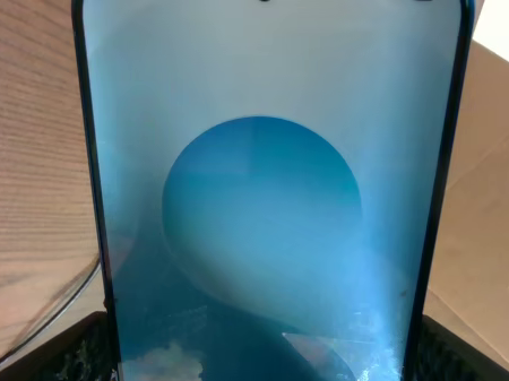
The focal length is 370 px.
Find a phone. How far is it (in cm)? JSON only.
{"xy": [269, 105], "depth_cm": 7.4}
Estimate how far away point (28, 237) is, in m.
0.23
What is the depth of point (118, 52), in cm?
7.2
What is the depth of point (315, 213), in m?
0.08
